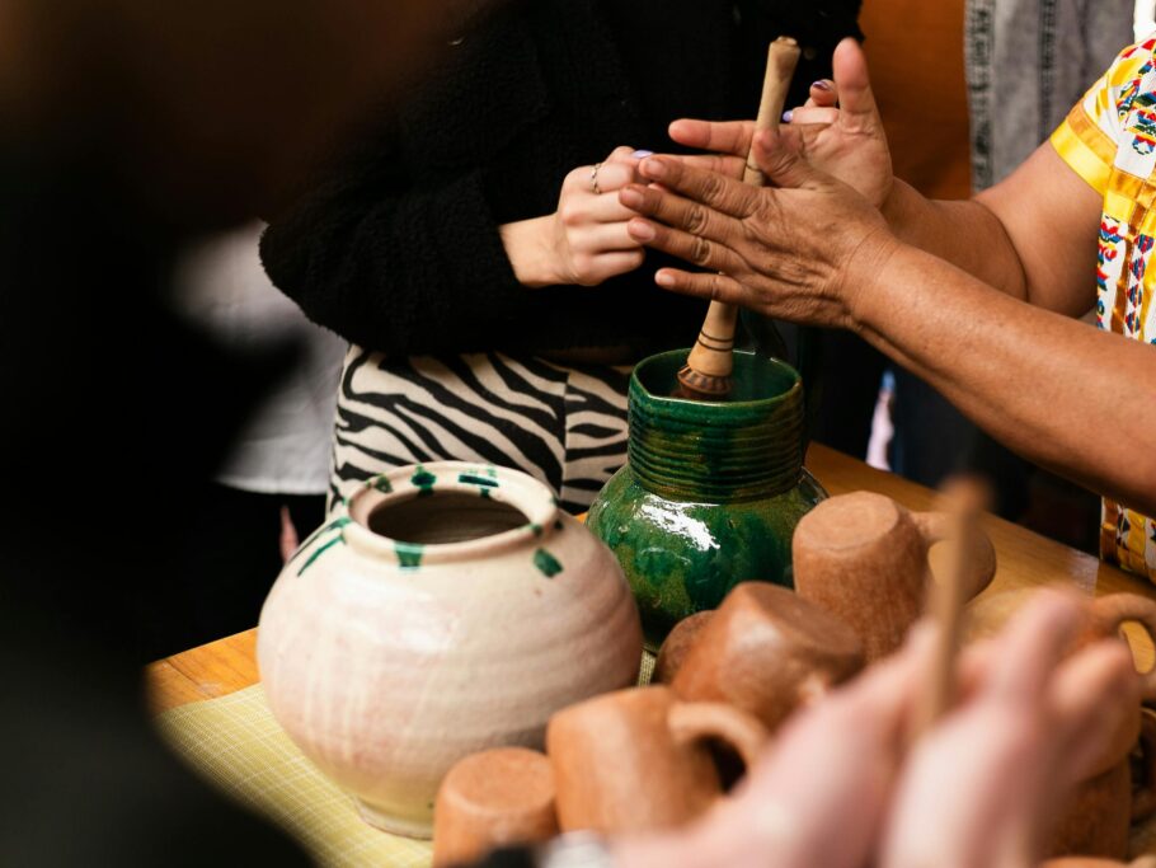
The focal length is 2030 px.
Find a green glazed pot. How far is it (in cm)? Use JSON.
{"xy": [706, 488], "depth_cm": 141.8}
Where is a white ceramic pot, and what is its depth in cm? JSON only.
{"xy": [440, 632], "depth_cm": 119.0}
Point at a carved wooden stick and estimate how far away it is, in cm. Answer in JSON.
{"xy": [722, 315], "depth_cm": 147.7}
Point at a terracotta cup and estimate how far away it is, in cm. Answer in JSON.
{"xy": [643, 758], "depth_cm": 111.9}
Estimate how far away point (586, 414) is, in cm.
183.4
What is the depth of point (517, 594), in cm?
121.0
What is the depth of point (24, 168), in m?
0.84
